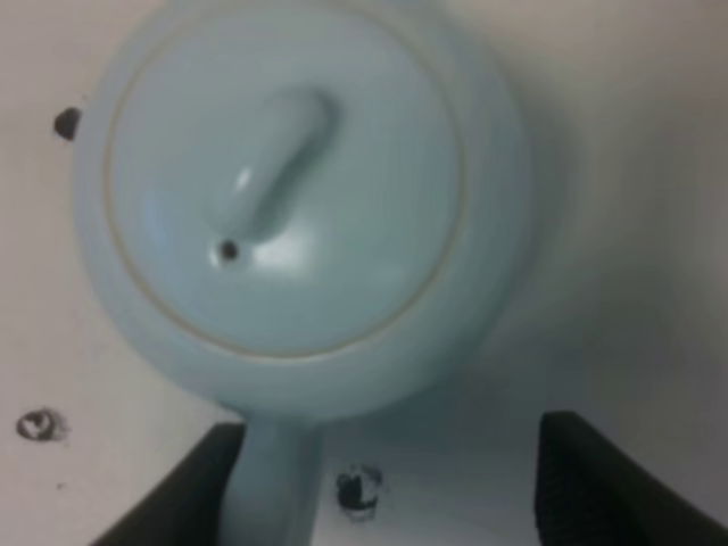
### Say the depth of the teapot at pixel (296, 193). (in centimetres) No need to be exact.
8

### Camera distance of the point at (207, 81) (centimetres)? No need to be exact.
9

### For this image, determine the depth of the point at (289, 411). (in centimetres) No need to be exact.
10

### So how far away from us is the point at (352, 25) in this picture (centimetres)? No need to be exact.
9

### Say which is nearer to the lens: the point at (379, 286) or the point at (354, 464).
point at (379, 286)

